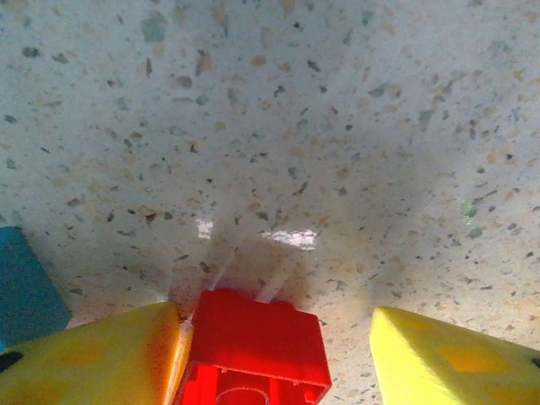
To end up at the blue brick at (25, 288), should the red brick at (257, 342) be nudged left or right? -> Left
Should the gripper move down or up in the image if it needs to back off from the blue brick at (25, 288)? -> Down
